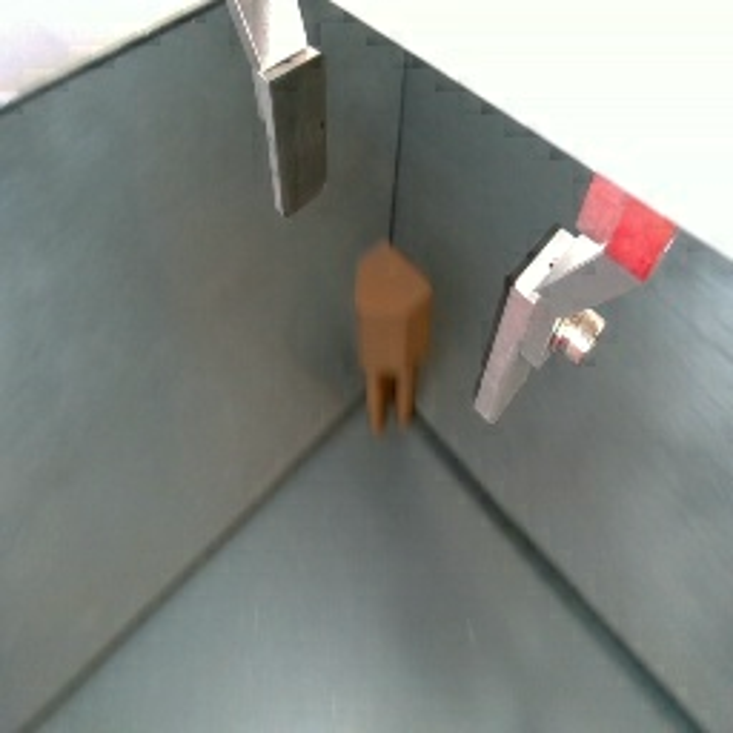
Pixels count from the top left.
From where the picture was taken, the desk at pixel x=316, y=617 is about 264 mm away.
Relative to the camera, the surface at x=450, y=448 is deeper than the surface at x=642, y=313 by 59 mm.
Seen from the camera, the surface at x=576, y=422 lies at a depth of 255 mm.
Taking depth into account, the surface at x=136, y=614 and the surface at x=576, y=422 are 269 mm apart.
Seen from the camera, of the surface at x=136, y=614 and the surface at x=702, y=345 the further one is the surface at x=136, y=614.
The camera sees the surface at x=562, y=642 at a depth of 251 mm.
